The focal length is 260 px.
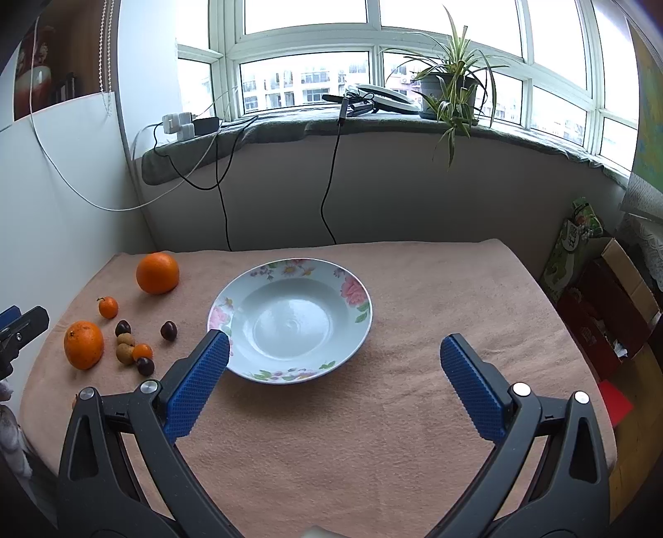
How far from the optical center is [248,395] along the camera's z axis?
207 mm

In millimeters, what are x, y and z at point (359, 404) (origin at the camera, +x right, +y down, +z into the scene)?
(23, 126, 198)

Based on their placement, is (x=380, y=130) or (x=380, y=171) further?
(x=380, y=171)

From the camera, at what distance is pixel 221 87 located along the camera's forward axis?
0.92 m

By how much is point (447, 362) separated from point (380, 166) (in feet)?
1.44

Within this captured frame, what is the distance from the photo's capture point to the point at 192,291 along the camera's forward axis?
0.34m

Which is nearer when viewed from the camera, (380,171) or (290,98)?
(380,171)

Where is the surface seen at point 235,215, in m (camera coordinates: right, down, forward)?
(-0.214, -0.101, 0.522)

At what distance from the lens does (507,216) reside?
521 mm

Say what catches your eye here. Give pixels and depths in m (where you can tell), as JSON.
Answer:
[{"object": "plate", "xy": [356, 289], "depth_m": 0.286}, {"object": "green bag", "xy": [573, 244]}]

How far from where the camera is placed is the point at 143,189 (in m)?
0.49

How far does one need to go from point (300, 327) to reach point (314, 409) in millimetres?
100

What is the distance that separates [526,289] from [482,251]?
0.11 metres

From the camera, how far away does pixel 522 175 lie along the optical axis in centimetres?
45.7

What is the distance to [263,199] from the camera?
1.649 ft

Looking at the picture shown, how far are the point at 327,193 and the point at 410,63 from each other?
97.4 centimetres

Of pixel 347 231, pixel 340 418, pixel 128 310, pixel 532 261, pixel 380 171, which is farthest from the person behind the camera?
pixel 532 261

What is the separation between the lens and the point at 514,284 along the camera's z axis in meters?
0.30
